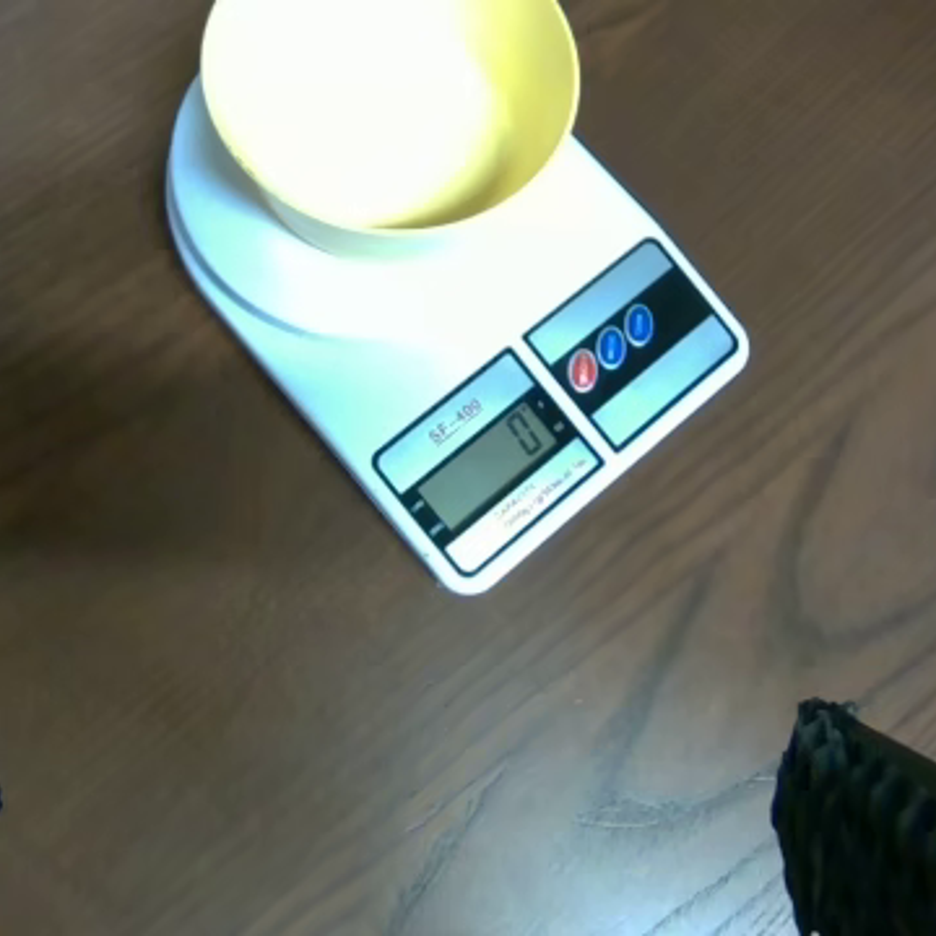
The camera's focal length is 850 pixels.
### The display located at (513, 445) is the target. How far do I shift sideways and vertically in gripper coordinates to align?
right 4.5 cm / down 5.5 cm

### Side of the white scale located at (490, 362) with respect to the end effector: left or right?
right

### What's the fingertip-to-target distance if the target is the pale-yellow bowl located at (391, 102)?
approx. 27.0 cm

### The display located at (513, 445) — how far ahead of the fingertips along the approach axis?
approx. 20.7 cm

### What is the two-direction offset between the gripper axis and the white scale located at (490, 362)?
right 3.7 cm / down 2.9 cm

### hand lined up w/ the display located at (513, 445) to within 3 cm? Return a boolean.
false

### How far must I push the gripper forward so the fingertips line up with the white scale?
approx. 22.2 cm

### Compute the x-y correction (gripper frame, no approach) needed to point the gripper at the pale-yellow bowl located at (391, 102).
right 0.1 cm / up 5.7 cm

